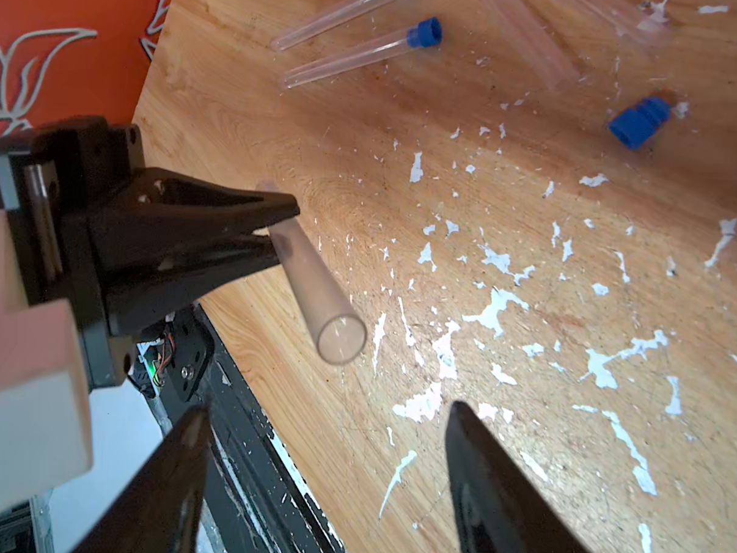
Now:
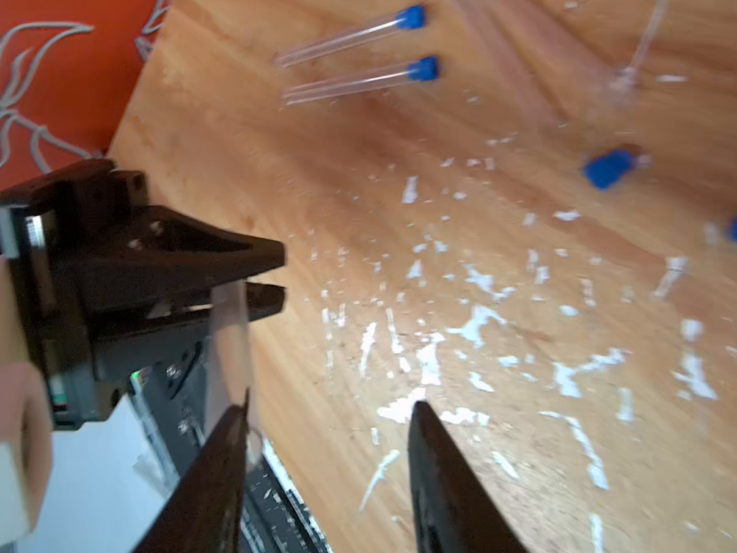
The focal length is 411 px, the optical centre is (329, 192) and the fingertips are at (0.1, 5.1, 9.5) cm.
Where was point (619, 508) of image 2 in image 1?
[672, 516]
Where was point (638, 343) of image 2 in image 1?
[685, 323]
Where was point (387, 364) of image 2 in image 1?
[400, 358]
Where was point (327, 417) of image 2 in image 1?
[340, 416]
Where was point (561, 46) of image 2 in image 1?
out of view
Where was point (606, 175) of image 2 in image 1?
[638, 130]
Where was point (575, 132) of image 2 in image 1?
[598, 85]
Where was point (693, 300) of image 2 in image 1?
out of view
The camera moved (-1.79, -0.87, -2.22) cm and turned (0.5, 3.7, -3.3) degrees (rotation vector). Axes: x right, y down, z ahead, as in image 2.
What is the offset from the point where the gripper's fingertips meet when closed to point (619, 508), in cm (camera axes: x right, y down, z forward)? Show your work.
Match in image 1: (672, 516)
Lens distortion: small, but non-square pixels can throw off triangulation
Estimated depth: about 20.1 cm
Right of the camera: about 14.3 cm
Down from the camera: about 14.5 cm
From the fingertips = (right, down, depth) - fingertips = (14.3, 14.5, 20.1) - (0.1, 5.1, 9.5) = (14.2, 9.4, 10.6) cm
If I closed now, would that point be between the fingertips? no
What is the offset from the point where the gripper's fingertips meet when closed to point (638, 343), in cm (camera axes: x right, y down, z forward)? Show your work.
Match in image 1: (685, 323)
Lens distortion: small
With the camera's turn undone = (685, 323) rotated by (-0.5, -3.7, 3.3) degrees = (634, 339)
Disparity in x = 634 - 638 = -4 px, too small to triangulate
Estimated depth: about 20.8 cm
Right of the camera: about 15.7 cm
Down from the camera: about 7.2 cm
From the fingertips = (right, down, depth) - fingertips = (15.7, 7.2, 20.8) - (0.1, 5.1, 9.5) = (15.6, 2.1, 11.3) cm
If I closed now, would that point be between the fingertips? no
